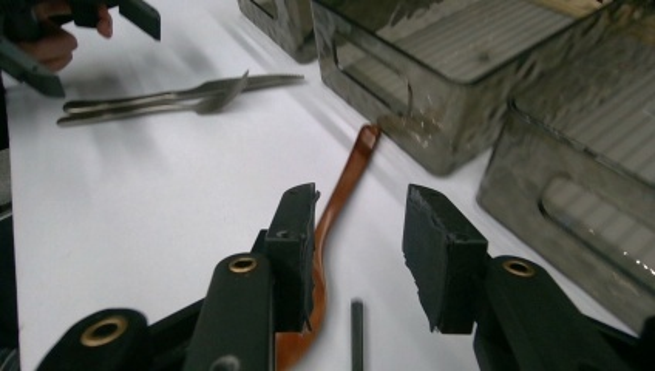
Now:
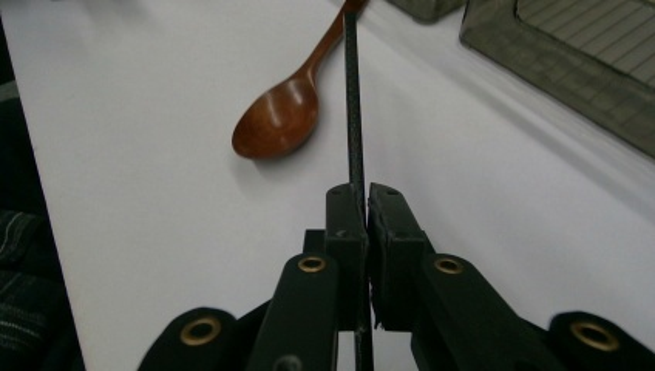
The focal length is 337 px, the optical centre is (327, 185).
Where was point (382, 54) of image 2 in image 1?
[394, 216]
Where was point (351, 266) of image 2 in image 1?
on the gripper
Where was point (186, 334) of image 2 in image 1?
on the gripper
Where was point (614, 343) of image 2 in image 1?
on the gripper
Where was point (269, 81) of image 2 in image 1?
hidden
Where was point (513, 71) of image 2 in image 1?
[537, 250]
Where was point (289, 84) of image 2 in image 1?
hidden
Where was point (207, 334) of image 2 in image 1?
on the gripper
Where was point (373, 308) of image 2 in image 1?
on the gripper
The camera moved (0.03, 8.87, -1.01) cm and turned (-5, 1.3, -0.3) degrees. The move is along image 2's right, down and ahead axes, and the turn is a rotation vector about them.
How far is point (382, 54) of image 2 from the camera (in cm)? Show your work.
Match in image 1: (394, 216)
Lens distortion: small
Without the rotation = (394, 216) rotated by (5, -1.3, 0.3) degrees = (386, 187)
Parallax in y = 187 - 54 = 133 px
Pixels from centre = 187 - 185 = 2 px
Depth = (focal length * move down - pixels from centre * move ahead) / parallax = (337 * 8.87 - 2 * (-1.01)) / 133 = (2989.19 - (-2.02)) / 133 = 2991.21 / 133 = 22.5 cm
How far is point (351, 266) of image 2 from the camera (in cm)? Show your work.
Match in image 1: it moves with the camera, so can't triangulate
Depth ≈ 7.5 cm
